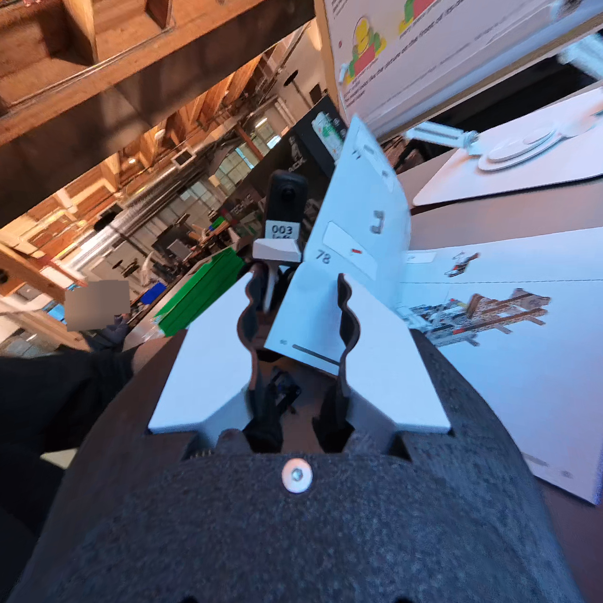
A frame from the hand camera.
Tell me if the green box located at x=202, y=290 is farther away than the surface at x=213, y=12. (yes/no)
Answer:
No.
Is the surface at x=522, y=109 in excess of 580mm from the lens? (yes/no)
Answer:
Yes.
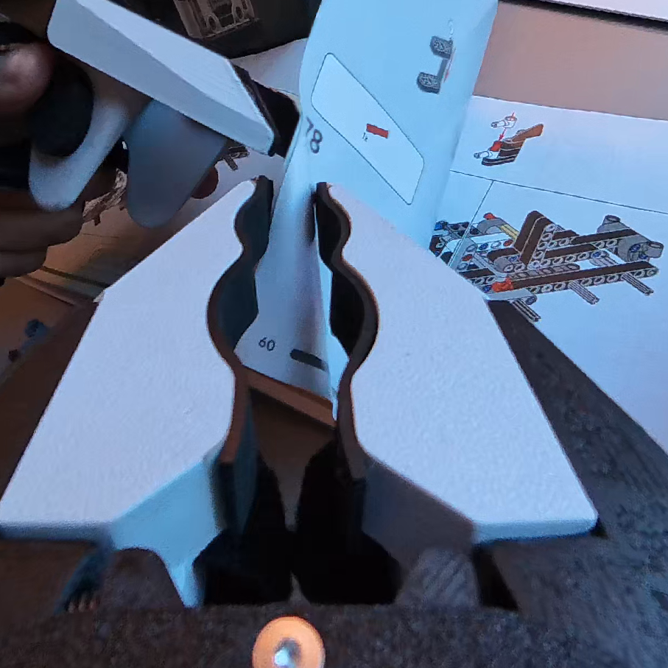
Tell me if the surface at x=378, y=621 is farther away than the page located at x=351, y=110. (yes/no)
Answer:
No.
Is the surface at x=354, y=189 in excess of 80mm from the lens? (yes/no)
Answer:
Yes.
